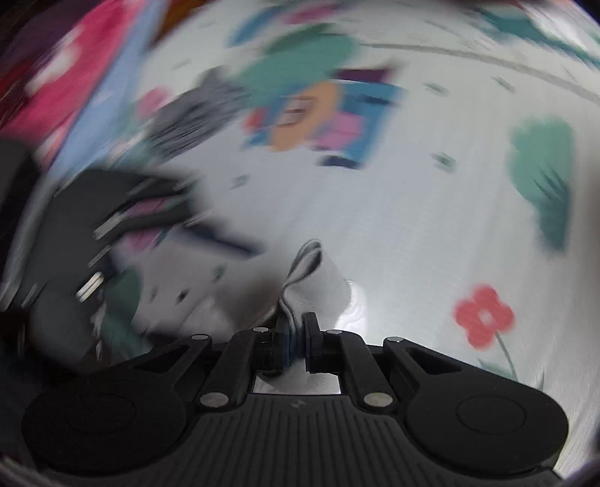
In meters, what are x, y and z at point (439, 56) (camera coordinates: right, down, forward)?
(0.244, -0.332, 0.334)

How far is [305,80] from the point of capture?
0.45 metres

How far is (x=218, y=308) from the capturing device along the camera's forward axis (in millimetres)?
353

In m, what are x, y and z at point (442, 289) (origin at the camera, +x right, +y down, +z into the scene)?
(0.141, 0.035, 0.238)

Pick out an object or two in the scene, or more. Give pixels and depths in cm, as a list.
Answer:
- garment (313, 275): 14.7 cm

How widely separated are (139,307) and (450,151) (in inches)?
21.12

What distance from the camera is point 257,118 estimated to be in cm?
46.9

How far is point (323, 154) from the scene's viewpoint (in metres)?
0.36

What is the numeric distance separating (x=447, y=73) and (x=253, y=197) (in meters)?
0.36

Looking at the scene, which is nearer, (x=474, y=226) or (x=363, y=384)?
(x=363, y=384)

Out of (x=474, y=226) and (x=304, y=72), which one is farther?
(x=304, y=72)

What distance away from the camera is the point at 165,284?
1.384ft

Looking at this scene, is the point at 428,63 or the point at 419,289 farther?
the point at 428,63

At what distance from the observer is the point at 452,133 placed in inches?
11.20

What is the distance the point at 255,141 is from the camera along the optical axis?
443 mm

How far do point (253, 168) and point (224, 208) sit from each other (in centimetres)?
7.7

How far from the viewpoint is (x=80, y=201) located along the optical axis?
0.13m

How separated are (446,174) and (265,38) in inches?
27.93
